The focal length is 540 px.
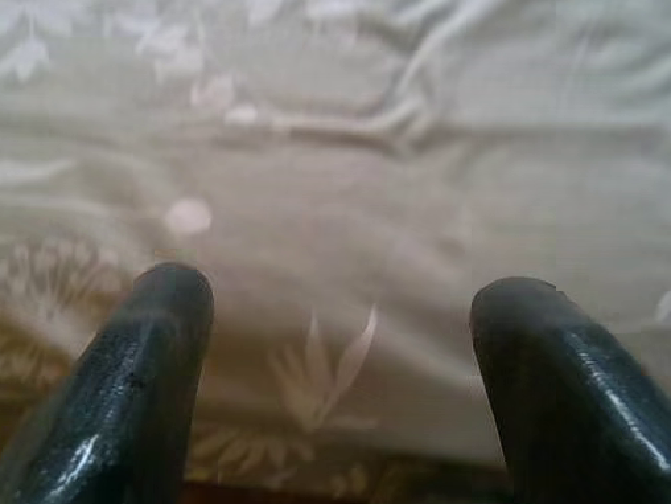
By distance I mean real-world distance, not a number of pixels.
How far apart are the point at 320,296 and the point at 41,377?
0.143 meters

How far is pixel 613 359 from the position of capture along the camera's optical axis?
2.70 inches

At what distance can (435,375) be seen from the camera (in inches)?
9.62

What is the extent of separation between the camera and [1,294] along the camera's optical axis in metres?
0.242

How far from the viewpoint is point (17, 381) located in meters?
0.252

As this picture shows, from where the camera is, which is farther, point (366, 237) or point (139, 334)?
point (366, 237)

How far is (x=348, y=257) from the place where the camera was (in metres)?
0.252

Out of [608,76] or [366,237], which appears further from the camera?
[608,76]

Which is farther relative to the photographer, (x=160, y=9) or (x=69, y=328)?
(x=160, y=9)

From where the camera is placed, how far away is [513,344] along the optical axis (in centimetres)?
8.6

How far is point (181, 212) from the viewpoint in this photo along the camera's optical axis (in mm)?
256

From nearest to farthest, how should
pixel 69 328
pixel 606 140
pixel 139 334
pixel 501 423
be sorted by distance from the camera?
pixel 139 334 → pixel 501 423 → pixel 69 328 → pixel 606 140

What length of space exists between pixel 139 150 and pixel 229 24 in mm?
97

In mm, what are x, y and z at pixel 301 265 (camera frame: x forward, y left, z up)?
(249, 17, -6)

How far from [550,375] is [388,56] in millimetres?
262

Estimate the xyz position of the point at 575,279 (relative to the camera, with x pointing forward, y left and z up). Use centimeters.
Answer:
(25.3, -11.1, -1.3)

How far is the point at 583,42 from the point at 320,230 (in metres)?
0.194

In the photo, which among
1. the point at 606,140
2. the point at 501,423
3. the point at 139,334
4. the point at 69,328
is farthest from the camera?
the point at 606,140

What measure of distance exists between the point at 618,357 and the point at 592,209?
220mm

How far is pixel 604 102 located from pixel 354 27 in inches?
5.67

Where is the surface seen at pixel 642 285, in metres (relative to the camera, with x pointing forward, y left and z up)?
(0.253, -0.142, -0.015)

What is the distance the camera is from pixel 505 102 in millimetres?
293

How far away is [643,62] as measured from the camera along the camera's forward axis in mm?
311
